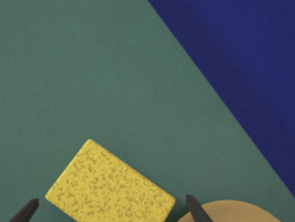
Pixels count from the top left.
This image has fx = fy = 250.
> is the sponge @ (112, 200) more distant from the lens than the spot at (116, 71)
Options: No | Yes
No
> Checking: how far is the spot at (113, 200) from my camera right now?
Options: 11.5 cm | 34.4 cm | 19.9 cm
19.9 cm
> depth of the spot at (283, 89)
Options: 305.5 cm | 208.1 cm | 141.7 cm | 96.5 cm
141.7 cm
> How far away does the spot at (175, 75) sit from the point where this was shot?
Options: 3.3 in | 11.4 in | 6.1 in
11.4 in
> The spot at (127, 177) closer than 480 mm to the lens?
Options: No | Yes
Yes
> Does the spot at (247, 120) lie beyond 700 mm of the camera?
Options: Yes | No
Yes
